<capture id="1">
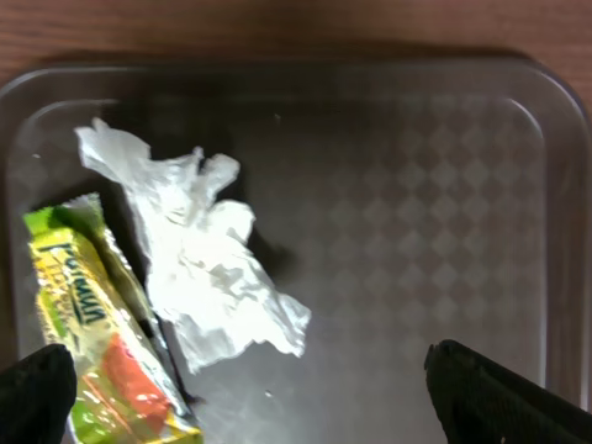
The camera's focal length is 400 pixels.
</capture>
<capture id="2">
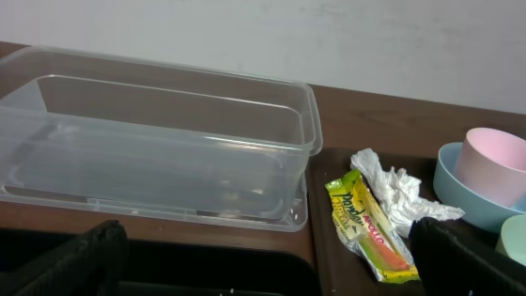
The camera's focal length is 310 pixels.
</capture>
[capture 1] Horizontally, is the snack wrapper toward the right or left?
left

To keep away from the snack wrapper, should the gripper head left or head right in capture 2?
left

